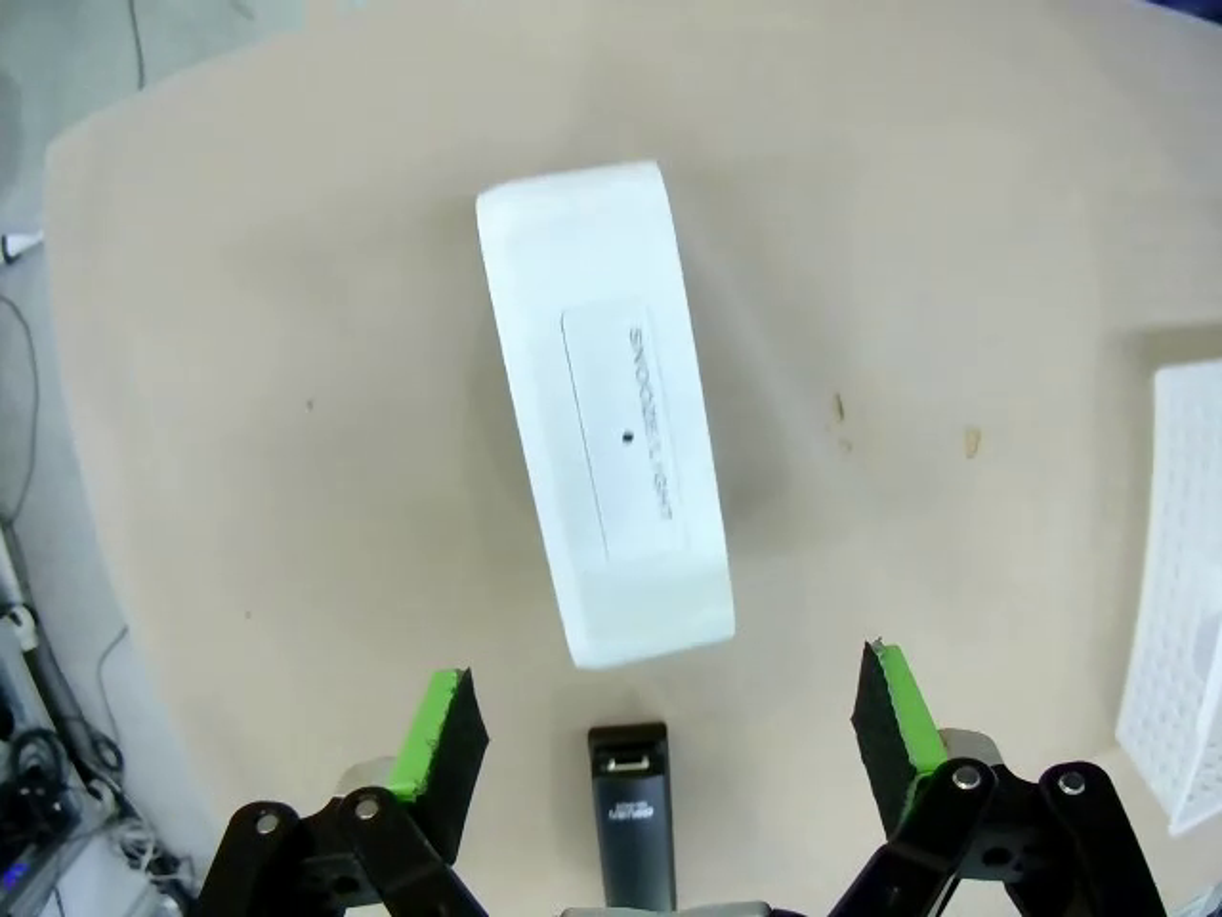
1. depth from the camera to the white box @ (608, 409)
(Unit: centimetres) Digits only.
16.6
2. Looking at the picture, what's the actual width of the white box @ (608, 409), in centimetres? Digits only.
4.6
